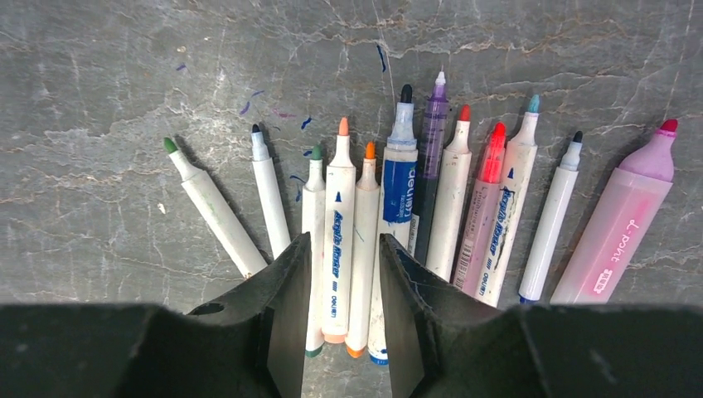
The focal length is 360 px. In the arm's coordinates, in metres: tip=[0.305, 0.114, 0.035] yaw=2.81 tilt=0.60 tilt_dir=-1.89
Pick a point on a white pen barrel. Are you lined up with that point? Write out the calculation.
White pen barrel: pixel (201, 190)
Going straight down, the gripper lands at: (346, 227)
Error right in the image ≈ -0.066 m
Error up in the image ≈ 0.016 m
Image right, in the arm's axes = (cos(yaw), sin(yaw)) = (cos(2.81), sin(2.81)) = (-0.946, 0.326)
Image up, in the arm's axes = (-sin(yaw), cos(yaw)) = (-0.326, -0.946)
Move = error right · image right + error up · image up = -0.066 · (-0.946, 0.326) + 0.016 · (-0.326, -0.946) = (0.057, -0.037) m
Target = tip + move = (0.305, 0.114) + (0.057, -0.037) = (0.362, 0.077) m
Distance to move = √(0.057² + (-0.037)²) = 0.068 m
Lined up (within 0.02 m)? 0.068 ≥ 0.02, so no
